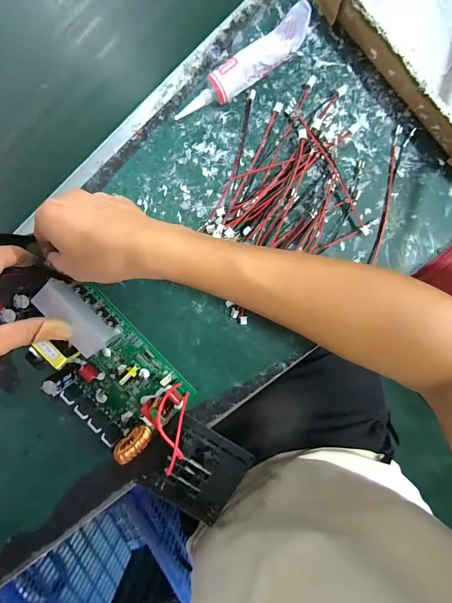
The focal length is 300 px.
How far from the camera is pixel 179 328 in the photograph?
312mm

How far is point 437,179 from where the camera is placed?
265 millimetres

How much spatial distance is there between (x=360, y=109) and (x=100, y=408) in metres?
0.389

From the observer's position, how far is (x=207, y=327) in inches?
12.27

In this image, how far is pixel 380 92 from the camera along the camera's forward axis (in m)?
0.257

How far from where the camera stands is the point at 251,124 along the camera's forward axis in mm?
270

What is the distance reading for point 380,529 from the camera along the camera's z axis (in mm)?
250

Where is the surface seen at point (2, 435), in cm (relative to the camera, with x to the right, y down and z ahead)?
(-26.2, 15.6, 36.6)

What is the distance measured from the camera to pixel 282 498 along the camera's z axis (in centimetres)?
36.4

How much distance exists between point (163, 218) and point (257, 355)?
0.548ft

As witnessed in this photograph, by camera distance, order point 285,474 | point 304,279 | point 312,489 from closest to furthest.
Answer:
point 304,279 → point 312,489 → point 285,474

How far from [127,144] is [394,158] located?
0.249 meters

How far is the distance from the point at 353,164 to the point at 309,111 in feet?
0.205

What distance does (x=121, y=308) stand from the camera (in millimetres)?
310

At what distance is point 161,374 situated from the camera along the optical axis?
317 millimetres

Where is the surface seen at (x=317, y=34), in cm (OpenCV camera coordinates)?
(8.0, -23.5, 25.2)

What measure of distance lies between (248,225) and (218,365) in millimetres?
147

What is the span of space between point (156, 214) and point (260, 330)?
155 millimetres

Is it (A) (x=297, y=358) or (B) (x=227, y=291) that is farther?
(A) (x=297, y=358)

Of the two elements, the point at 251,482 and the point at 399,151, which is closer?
the point at 399,151

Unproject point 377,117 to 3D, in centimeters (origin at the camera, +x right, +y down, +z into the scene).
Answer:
(13.6, -16.5, 26.0)

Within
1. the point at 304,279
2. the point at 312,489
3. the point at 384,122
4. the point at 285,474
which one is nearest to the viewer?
the point at 304,279

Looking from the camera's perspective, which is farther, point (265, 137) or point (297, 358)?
point (297, 358)
